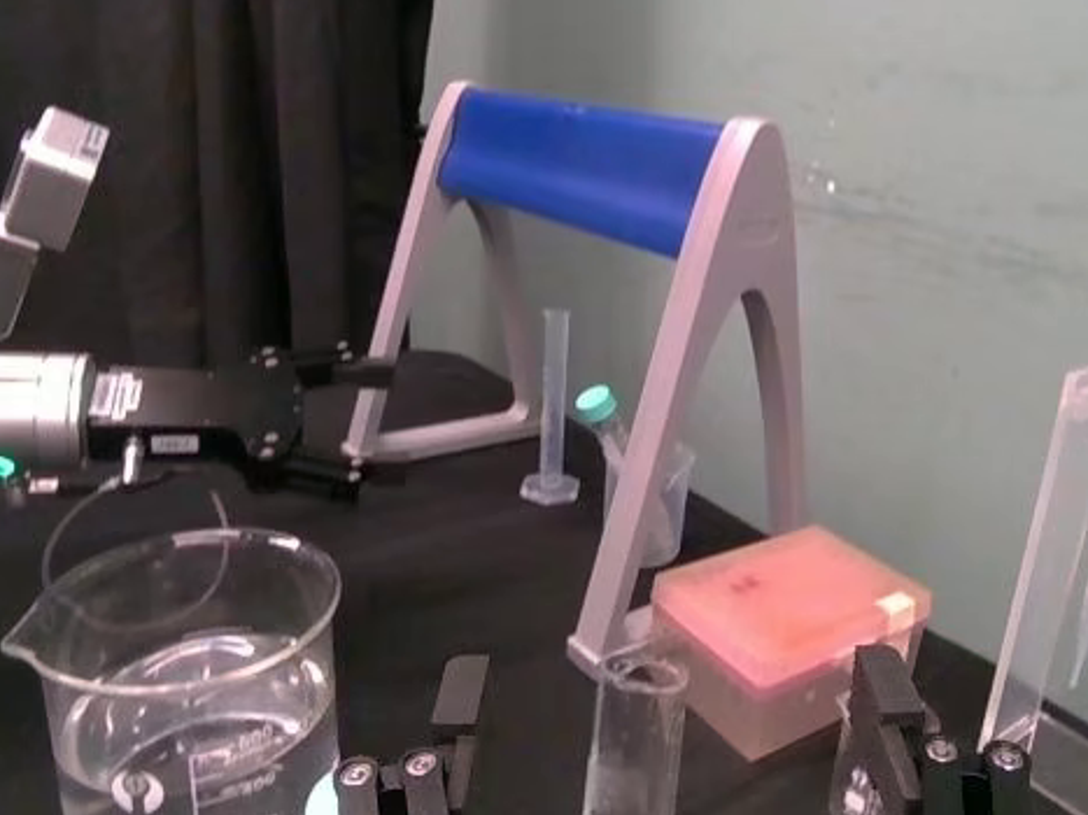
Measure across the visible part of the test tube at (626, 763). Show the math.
Actual size ≈ 1.9 cm
Edge pixels: (587, 759), (680, 769)
Apparent size = √((680 − 587)² + (769 − 759)²) = 94 px
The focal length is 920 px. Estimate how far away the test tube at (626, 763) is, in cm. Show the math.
Distance = focal length × actual size / apparent size = 920 × 1.9 / 94 = 18.6 cm
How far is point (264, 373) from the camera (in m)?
0.47
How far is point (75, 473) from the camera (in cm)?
43.5
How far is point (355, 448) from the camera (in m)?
0.66
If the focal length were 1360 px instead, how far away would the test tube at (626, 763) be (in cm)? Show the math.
Distance = focal length × actual size / apparent size = 1360 × 1.9 / 94 = 27.5 cm
